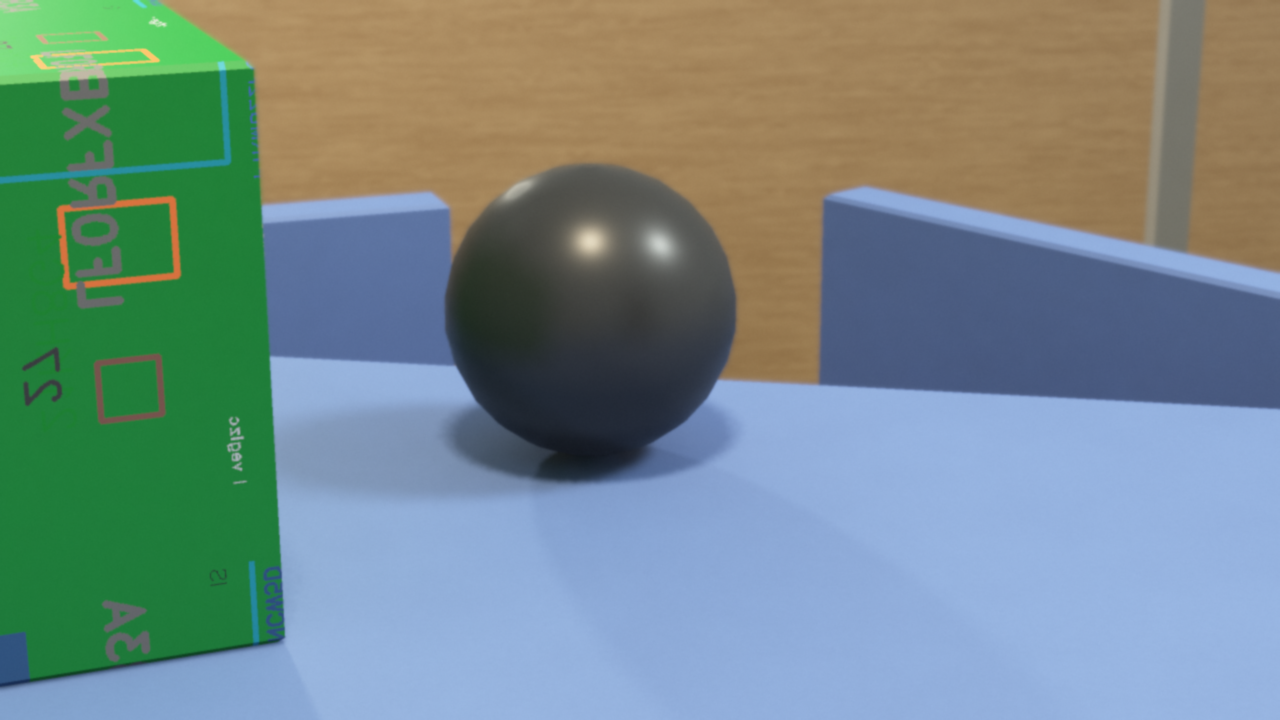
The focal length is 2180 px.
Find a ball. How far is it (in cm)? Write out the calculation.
Pixel: (590, 309)
Edges: (590, 163), (590, 455)
Size in the image = 455 − 163 = 292 px
True size ≈ 4.2 cm
Depth = focal length × true size ÷ size in the image = 2180 × 4.2 ÷ 292 = 31.4 cm
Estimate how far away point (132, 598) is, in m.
0.250
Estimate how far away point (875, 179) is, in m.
4.447
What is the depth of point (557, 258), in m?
0.300
